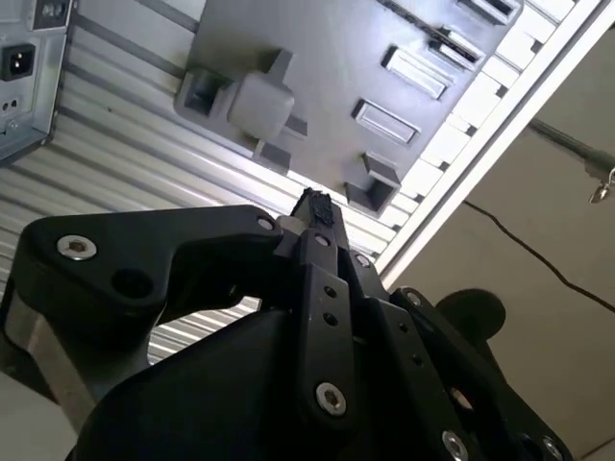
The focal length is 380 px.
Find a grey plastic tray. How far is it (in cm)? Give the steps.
Position in the image: (333, 91)
Edge pixels: (176, 107), (453, 107)
Apparent size = 453 - 176 = 277 px
True size ≈ 22.9 cm
Distance = focal length × true size / apparent size = 380 × 22.9 / 277 = 31.4 cm
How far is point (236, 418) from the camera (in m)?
0.060
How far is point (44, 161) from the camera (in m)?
0.360
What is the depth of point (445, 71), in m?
0.309
